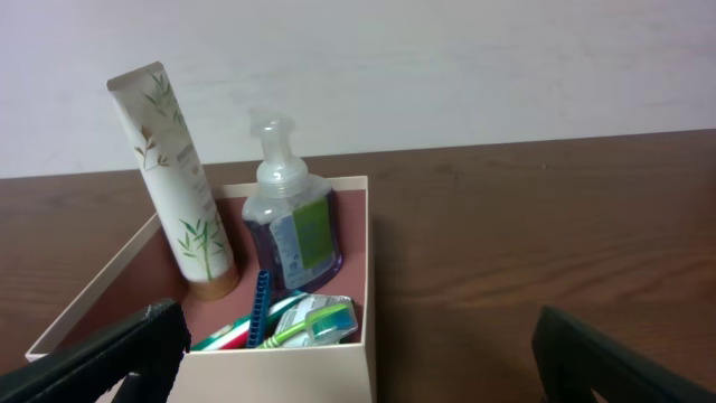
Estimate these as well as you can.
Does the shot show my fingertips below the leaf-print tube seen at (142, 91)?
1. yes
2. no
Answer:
1
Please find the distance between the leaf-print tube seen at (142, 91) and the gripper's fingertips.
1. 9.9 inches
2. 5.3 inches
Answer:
1
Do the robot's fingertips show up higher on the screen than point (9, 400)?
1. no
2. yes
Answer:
2
